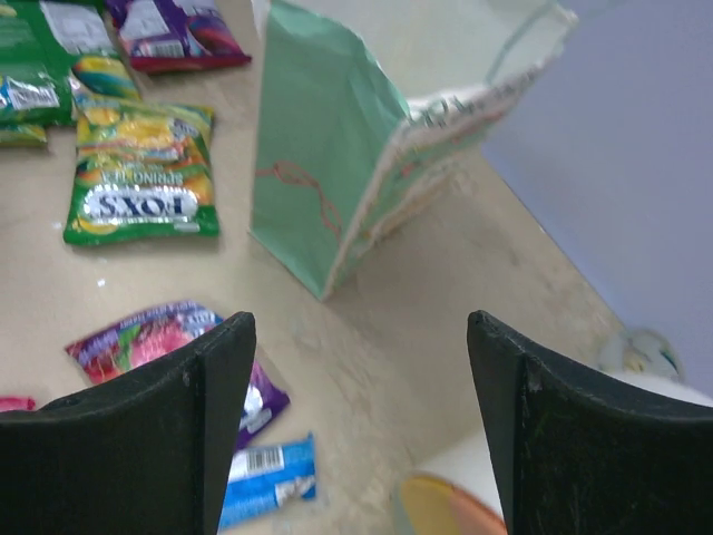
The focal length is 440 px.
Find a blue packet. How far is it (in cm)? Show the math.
Pixel: (271, 476)
Edge pixels: (258, 447), (273, 511)
Apparent size = sqrt((273 - 258)**2 + (511 - 447)**2) = 66 px
Actual size ~ 5.3 cm
Depth = focal length * actual size / apparent size = 440 * 5.3 / 66 = 35.3 cm
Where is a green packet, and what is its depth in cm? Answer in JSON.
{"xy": [142, 177], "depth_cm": 42.1}
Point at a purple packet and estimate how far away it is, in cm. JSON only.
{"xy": [167, 36], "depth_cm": 47.9}
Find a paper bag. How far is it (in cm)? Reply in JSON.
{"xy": [362, 136], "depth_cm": 26.1}
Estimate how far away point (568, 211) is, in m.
0.558
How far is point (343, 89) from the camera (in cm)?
25.2
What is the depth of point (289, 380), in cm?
41.9
